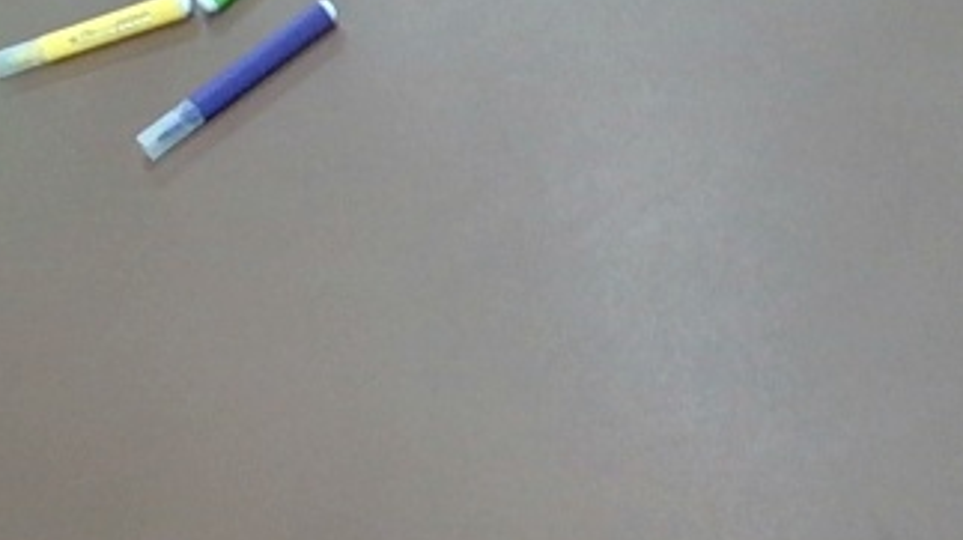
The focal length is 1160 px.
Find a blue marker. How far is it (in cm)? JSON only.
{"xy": [314, 22], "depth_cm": 63.4}
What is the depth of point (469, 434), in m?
0.451
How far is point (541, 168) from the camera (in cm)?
52.7
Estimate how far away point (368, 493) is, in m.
0.448
